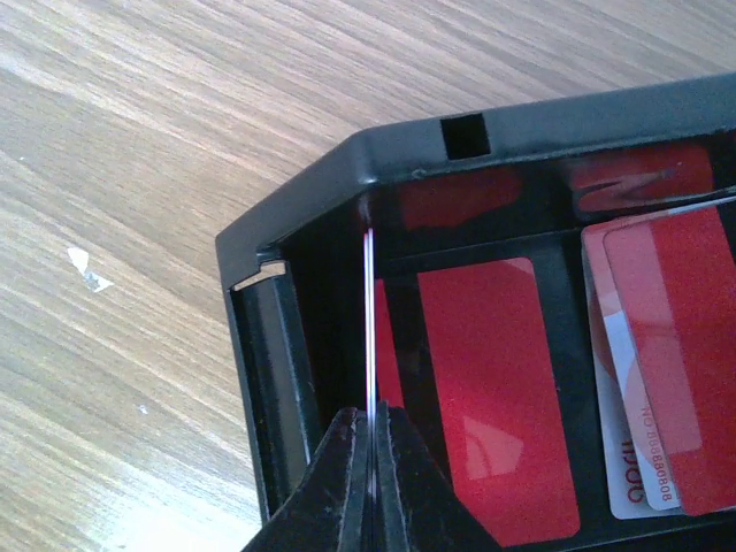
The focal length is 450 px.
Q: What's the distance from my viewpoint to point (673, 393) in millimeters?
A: 131 millimeters
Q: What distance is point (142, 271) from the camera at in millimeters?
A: 147 millimeters
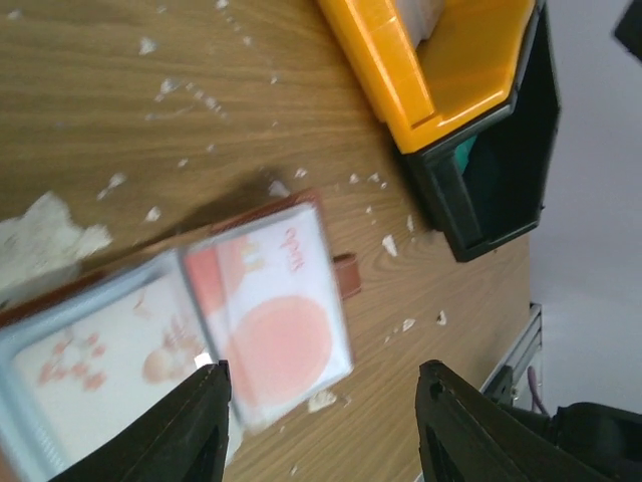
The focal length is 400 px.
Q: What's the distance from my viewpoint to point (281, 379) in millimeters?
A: 183 millimeters
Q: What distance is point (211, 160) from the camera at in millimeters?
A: 170 millimeters
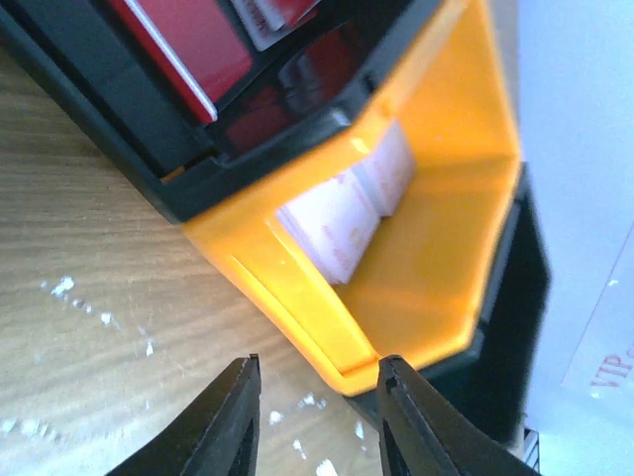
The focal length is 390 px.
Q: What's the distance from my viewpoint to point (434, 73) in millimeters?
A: 225 millimeters
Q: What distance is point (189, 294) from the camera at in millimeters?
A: 162 millimeters
